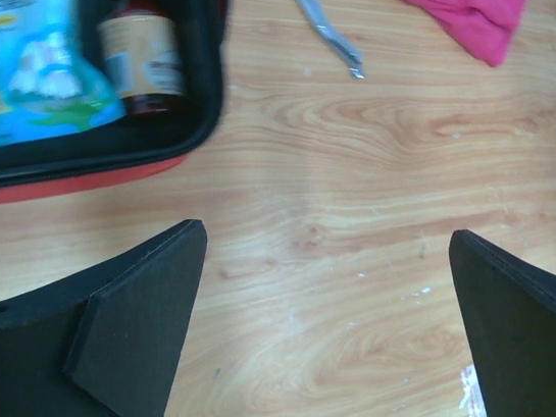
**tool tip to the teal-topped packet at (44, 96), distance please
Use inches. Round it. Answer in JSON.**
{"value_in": 8}

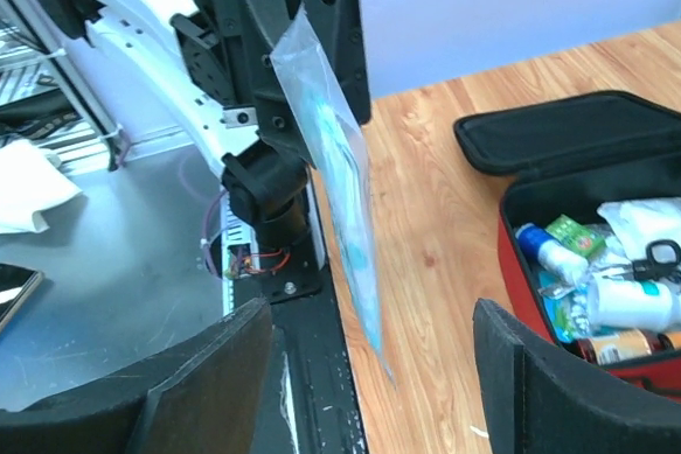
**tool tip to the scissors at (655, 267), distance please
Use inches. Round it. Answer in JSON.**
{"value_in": 17}

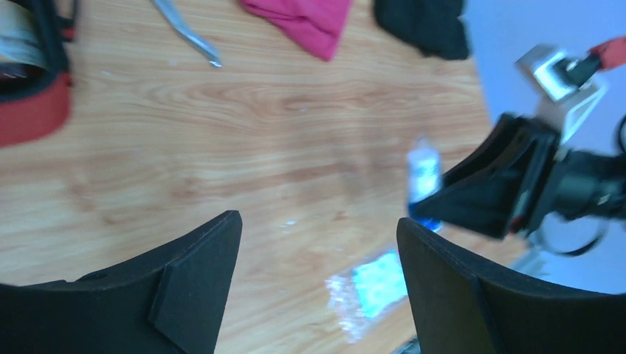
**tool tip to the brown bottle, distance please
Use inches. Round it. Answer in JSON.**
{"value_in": 10}

